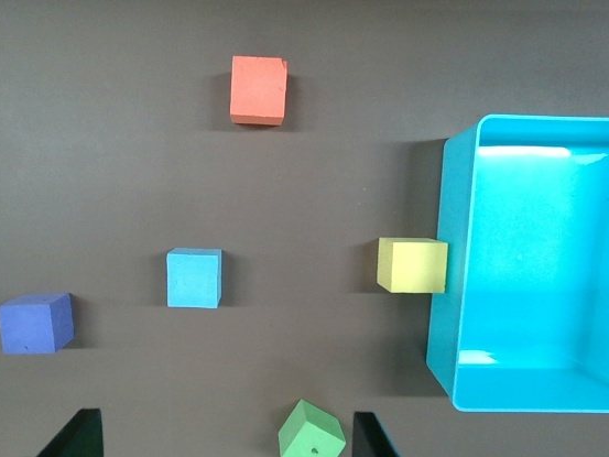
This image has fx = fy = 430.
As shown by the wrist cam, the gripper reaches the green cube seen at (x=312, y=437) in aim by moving down.
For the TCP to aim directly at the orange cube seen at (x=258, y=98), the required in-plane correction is 1.3 centimetres right and 20.6 centimetres up.
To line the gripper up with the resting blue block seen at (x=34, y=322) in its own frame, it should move 25.1 centimetres left and 4.5 centimetres down.
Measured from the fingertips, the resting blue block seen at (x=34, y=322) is 42.0 centimetres away.
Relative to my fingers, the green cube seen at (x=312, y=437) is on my right.
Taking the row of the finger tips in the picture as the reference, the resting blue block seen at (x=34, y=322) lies above it.
